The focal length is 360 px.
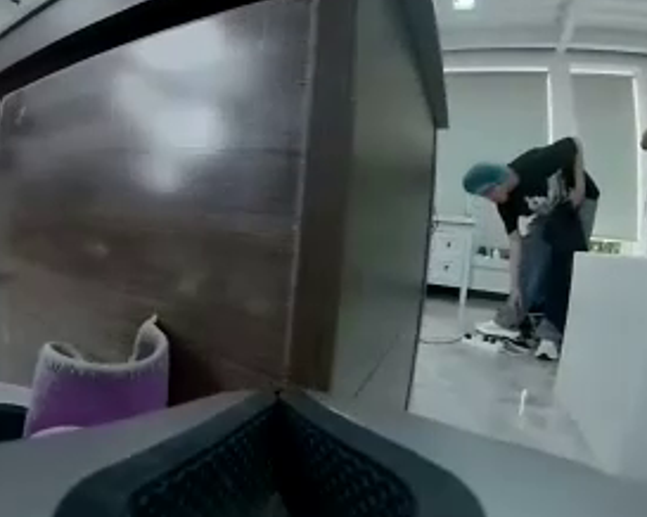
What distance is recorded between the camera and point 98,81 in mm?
198

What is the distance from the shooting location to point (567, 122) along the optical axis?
3.34m

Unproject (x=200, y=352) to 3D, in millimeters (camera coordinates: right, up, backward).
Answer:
(-59, -47, -167)

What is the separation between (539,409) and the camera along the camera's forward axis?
1.22 meters

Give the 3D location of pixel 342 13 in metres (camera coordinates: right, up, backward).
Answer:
(0.010, 0.104, -0.134)

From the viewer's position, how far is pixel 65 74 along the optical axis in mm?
215

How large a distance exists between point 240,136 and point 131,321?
121 mm

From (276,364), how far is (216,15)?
178 millimetres

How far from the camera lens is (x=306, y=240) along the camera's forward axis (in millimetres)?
144

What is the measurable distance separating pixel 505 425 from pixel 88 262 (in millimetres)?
1306

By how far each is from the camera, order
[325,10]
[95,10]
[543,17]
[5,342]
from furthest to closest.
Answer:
1. [543,17]
2. [5,342]
3. [95,10]
4. [325,10]

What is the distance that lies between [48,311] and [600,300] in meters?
1.41

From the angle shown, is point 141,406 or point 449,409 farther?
point 449,409

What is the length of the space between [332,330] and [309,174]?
2.54 inches

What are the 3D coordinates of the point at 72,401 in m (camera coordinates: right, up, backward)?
(-0.102, -0.063, -0.125)

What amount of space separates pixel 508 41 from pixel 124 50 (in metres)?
4.34

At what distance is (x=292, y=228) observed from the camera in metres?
0.15

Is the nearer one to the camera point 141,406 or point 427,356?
point 141,406

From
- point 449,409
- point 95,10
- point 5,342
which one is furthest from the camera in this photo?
point 449,409

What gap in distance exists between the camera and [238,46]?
15.5cm

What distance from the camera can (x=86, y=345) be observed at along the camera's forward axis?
205 mm

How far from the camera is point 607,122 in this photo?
127.48 inches

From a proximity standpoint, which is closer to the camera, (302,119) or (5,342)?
(302,119)
